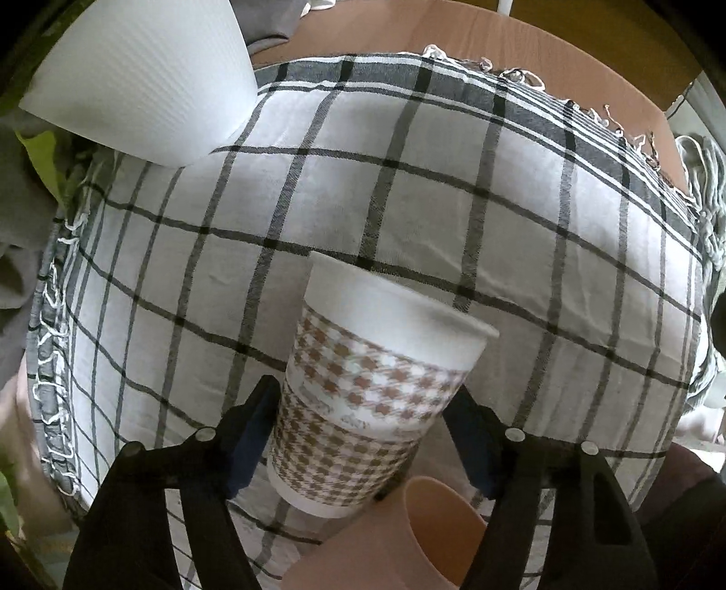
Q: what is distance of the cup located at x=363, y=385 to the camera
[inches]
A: about 3.0 in
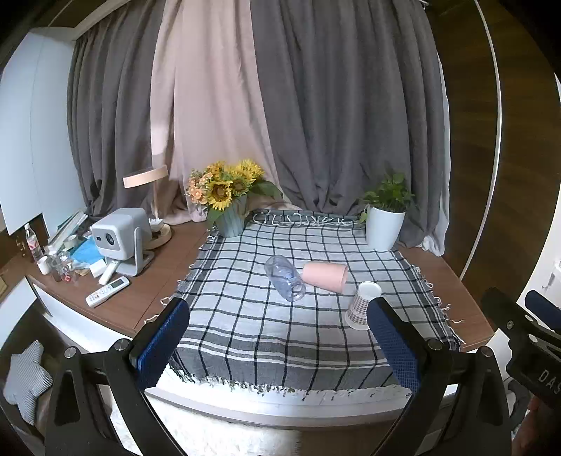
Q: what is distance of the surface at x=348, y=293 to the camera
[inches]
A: about 20.8 in
